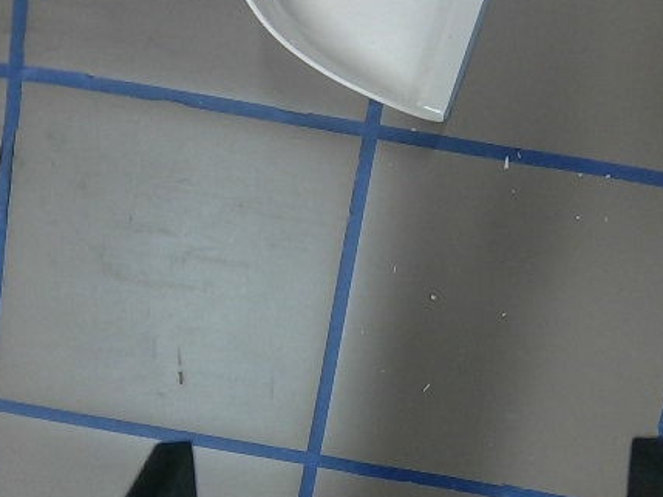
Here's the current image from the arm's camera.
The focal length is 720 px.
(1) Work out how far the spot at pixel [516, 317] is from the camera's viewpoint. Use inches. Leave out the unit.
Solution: 19.3
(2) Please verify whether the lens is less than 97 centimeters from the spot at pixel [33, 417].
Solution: Yes.
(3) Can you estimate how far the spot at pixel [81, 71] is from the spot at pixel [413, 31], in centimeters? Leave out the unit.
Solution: 21.9
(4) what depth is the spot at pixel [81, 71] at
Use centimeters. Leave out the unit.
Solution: 48.7
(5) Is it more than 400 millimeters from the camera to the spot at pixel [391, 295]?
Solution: Yes.
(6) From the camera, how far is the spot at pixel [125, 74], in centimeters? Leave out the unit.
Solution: 48.5
